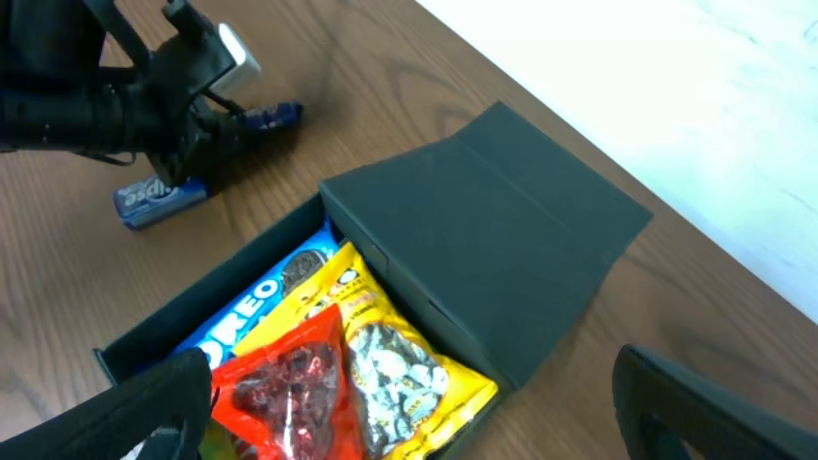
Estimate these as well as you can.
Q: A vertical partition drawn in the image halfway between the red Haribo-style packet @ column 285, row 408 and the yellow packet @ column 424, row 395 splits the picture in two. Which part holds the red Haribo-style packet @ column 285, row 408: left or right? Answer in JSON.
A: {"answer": "left"}
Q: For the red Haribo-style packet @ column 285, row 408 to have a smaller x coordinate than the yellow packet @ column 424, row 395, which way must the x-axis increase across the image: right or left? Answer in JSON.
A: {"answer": "right"}
